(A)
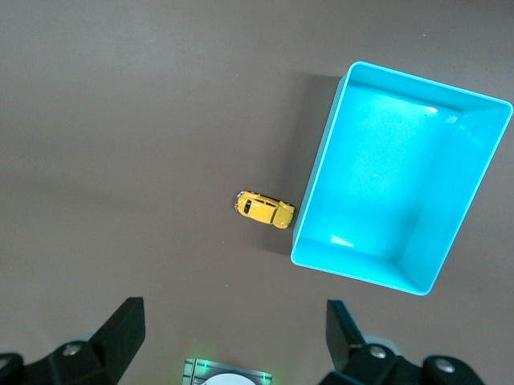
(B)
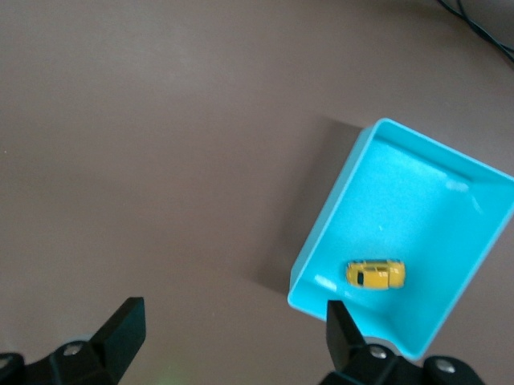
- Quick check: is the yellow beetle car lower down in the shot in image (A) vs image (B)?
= no
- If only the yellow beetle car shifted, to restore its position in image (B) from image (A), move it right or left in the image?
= right
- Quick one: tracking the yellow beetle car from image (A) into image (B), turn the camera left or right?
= right
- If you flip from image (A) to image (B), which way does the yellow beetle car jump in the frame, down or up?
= down
